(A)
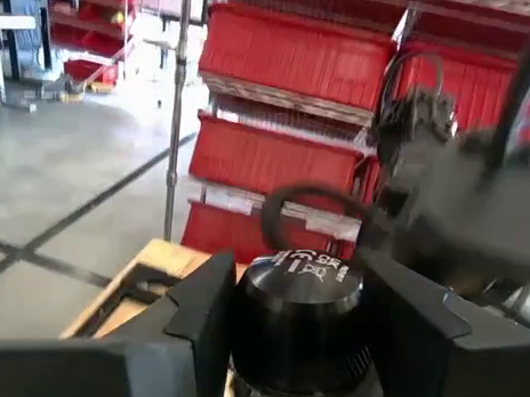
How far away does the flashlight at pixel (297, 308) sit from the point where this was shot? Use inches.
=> I'd estimate 3.2 inches.
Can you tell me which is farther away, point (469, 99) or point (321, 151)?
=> My answer is point (321, 151).
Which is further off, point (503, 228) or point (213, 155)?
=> Point (213, 155) is more distant.
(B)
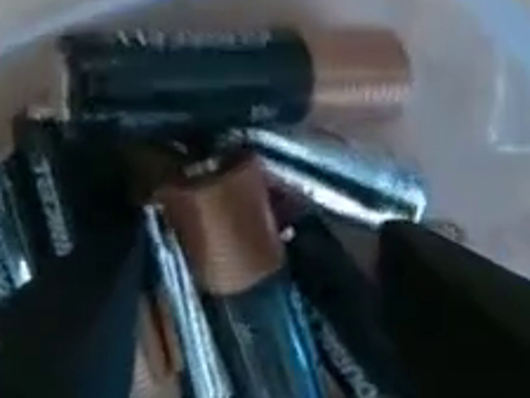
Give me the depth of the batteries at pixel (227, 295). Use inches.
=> I'd say 4.6 inches.
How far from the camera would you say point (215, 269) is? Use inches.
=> I'd estimate 4.6 inches.
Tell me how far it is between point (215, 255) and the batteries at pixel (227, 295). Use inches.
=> Just about 0.3 inches.
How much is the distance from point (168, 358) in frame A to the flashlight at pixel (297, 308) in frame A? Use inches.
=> Roughly 1.4 inches.
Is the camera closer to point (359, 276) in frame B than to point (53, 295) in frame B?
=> No.
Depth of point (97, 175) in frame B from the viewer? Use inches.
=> 4.7 inches from the camera.
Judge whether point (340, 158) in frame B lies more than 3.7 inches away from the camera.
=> Yes.
